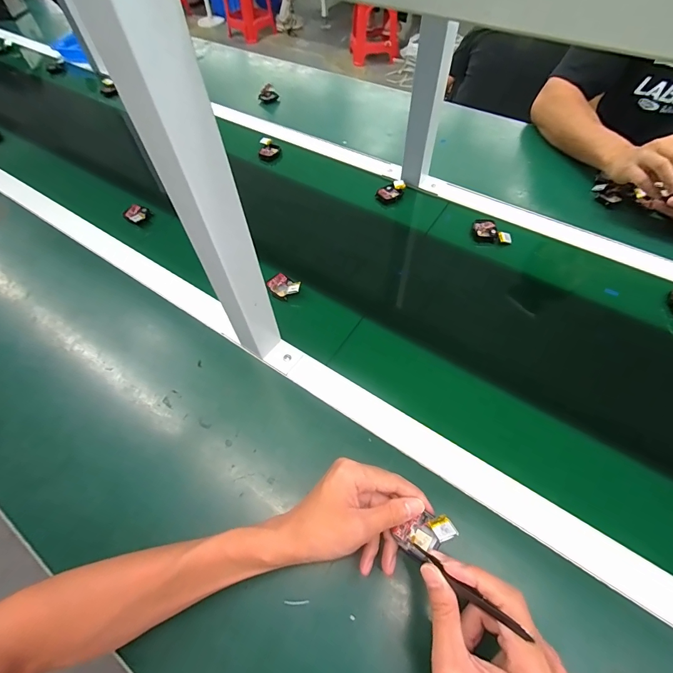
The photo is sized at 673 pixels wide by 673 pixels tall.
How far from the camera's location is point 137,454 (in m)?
0.412

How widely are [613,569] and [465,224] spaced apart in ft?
1.693

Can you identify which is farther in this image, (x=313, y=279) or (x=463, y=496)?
(x=313, y=279)

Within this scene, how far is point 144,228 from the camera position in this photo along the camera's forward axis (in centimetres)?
63.8

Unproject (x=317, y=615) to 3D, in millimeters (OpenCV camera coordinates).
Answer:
(-18, 260, 329)

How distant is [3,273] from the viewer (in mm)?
572

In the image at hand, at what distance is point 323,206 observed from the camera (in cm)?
55.6

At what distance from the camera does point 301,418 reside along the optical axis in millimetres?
419

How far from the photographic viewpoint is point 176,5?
19.4 centimetres

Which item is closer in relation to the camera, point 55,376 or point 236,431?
point 236,431

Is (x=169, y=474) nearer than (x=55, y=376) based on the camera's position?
Yes

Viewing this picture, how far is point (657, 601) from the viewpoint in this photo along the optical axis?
0.396 meters

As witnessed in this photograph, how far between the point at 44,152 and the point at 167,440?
0.829 meters

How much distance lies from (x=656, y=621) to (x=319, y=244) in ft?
1.893

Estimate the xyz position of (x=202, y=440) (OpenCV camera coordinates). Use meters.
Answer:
(-0.158, 0.123, 0.417)

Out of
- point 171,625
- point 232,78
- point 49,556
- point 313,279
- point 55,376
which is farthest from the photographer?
point 232,78

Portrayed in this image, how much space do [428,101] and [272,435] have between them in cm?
53.7

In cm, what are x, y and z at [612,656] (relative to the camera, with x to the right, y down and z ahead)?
(23.4, 27.1, 30.0)

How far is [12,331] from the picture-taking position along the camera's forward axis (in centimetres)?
50.8

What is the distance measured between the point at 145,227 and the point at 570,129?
814 mm

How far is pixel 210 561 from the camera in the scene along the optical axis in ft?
0.989

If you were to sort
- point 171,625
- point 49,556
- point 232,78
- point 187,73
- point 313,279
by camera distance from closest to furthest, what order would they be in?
point 187,73
point 171,625
point 49,556
point 313,279
point 232,78

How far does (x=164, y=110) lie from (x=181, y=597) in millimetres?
375
